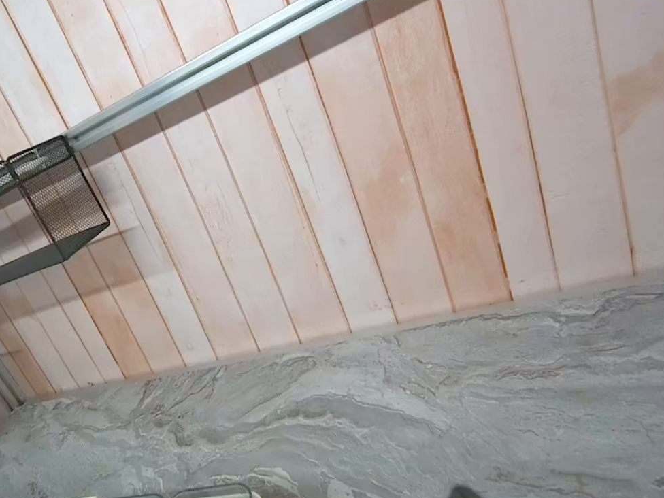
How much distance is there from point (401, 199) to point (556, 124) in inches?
6.49

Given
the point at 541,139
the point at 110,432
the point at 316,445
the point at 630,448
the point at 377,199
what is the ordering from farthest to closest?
1. the point at 110,432
2. the point at 377,199
3. the point at 541,139
4. the point at 316,445
5. the point at 630,448

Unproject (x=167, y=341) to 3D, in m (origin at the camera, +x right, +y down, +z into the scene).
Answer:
(-0.283, 0.148, 0.730)

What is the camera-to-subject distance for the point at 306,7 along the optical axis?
484mm

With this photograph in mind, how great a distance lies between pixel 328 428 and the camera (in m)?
0.520

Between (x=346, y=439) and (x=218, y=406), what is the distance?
0.660ft

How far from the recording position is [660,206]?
0.558 metres

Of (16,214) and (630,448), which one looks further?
(16,214)

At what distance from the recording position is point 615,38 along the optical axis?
1.653 ft

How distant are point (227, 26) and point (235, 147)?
135 millimetres

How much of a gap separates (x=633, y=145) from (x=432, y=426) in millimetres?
327

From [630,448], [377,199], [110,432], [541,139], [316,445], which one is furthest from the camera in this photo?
[110,432]

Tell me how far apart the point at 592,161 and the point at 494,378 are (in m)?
0.232

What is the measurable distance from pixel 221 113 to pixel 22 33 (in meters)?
0.297

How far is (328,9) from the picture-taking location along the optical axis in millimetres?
483

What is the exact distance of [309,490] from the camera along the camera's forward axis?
45.7 centimetres

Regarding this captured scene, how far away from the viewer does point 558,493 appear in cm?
39.8

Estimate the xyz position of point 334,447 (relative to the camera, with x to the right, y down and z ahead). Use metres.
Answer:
(-0.003, 0.197, 0.496)

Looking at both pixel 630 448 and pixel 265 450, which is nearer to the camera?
pixel 630 448

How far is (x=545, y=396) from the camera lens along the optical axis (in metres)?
0.478

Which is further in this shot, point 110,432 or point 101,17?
point 110,432

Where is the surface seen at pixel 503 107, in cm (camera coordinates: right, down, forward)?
(16.9, -13.7, 53.7)

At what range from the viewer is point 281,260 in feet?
2.108
